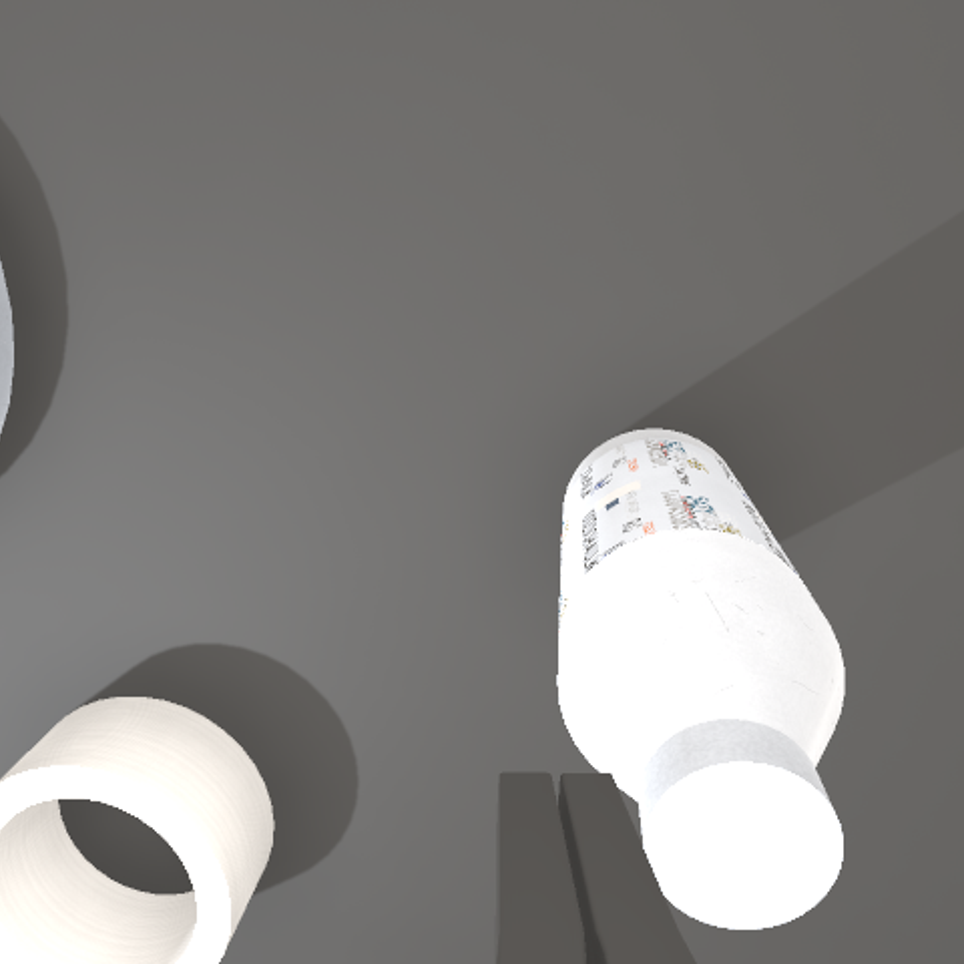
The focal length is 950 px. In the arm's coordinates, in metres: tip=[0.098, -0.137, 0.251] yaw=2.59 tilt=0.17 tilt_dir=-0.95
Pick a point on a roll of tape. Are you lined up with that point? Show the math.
Roll of tape: at (145, 776)
Where the gripper would land: (564, 450)
Error right in the picture ≈ -0.132 m
Error up in the picture ≈ -0.108 m
Picture right, in the arm's axes = (cos(yaw), sin(yaw)) = (cos(2.59), sin(2.59)) = (-0.852, 0.524)
Picture up, in the arm's axes = (-sin(yaw), cos(yaw)) = (-0.524, -0.852)
Move = error right × picture right + error up × picture up = -0.132 × (-0.852, 0.524) + (-0.108) × (-0.524, -0.852) = (0.169, 0.023) m
Target = tip + move = (0.098, -0.137) + (0.169, 0.023) = (0.267, -0.114) m
Distance to move = √(0.169² + 0.023²) = 0.171 m
Lined up (within 0.02 m)? 0.171 ≥ 0.02, so no
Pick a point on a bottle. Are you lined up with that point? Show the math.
Bottle: at (699, 679)
Where the gripper would land: (564, 450)
Error right in the picture ≈ 0.025 m
Error up in the picture ≈ -0.005 m
Picture right, in the arm's axes = (cos(yaw), sin(yaw)) = (cos(2.59), sin(2.59)) = (-0.852, 0.524)
Picture up, in the arm's axes = (-sin(yaw), cos(yaw)) = (-0.524, -0.852)
Move = error right × picture right + error up × picture up = 0.025 × (-0.852, 0.524) + (-0.005) × (-0.524, -0.852) = (-0.019, 0.017) m
Target = tip + move = (0.098, -0.137) + (-0.019, 0.017) = (0.079, -0.120) m
Distance to move = √((-0.019)² + 0.017²) = 0.025 m
Lined up (within 0.02 m)? 0.025 ≥ 0.02, so no
